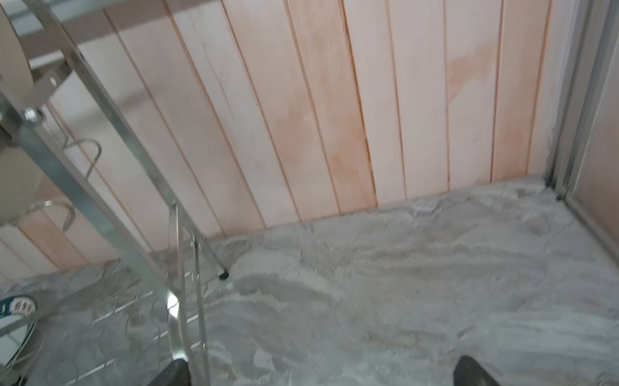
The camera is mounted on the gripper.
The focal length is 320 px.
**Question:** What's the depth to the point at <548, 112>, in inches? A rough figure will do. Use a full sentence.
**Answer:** The point at <548, 112> is at a depth of 17 inches.

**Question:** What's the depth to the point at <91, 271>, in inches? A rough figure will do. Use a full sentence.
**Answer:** The point at <91, 271> is at a depth of 25 inches.

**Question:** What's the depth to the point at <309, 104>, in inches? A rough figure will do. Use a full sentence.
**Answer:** The point at <309, 104> is at a depth of 18 inches.

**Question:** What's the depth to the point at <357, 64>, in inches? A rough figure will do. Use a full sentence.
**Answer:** The point at <357, 64> is at a depth of 17 inches.

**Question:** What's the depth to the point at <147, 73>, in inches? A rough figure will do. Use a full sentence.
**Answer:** The point at <147, 73> is at a depth of 18 inches.

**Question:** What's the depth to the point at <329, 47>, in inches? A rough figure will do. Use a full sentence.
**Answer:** The point at <329, 47> is at a depth of 16 inches.

